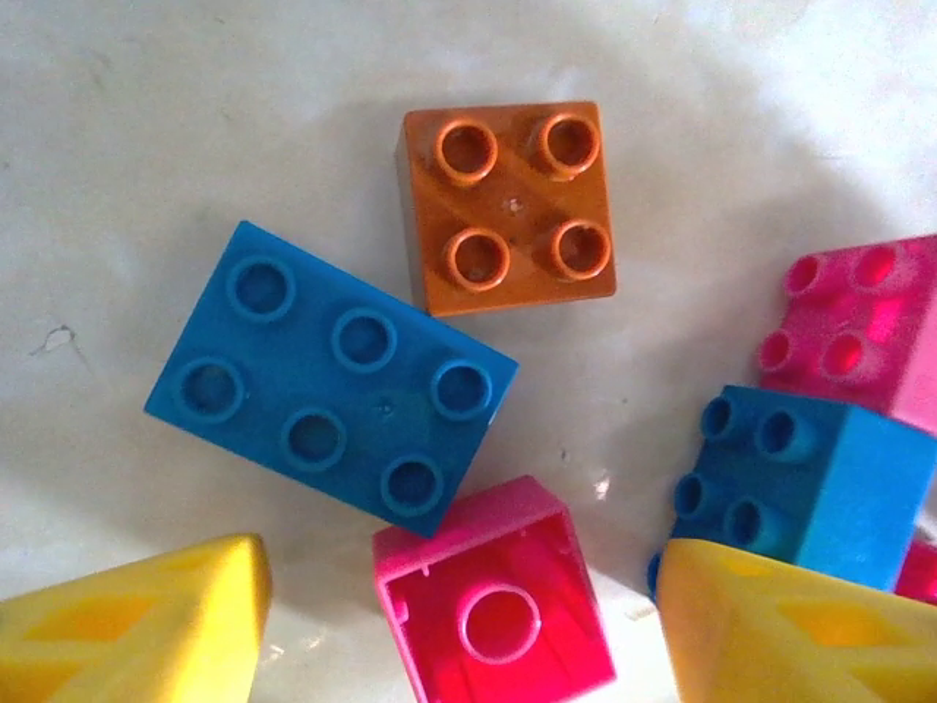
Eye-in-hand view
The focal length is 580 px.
The photo shows the blue lego at <300, 369>, relative to the orange brick at <502, 183>, on the left.
Horizontal move in the image needed to bring the pink brick at <489, 601> to the blue lego at <300, 369>: left.
In image terms, the vertical direction the pink brick at <489, 601> must move to reach the orange brick at <502, 183> is up.
the on-screen vertical direction for getting the orange brick at <502, 183> to the blue lego at <300, 369> is down
